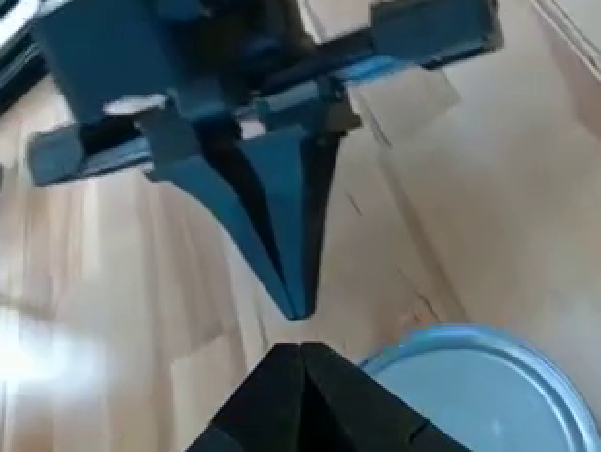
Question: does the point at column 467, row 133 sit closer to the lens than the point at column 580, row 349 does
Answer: No.

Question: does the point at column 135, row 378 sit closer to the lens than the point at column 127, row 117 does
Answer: No.

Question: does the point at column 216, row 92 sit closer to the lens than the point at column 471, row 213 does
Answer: Yes.

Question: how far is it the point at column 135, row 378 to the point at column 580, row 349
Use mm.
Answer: 206 mm.

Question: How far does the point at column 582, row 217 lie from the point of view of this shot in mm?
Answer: 225 mm.

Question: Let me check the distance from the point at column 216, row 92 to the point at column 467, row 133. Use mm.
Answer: 115 mm.

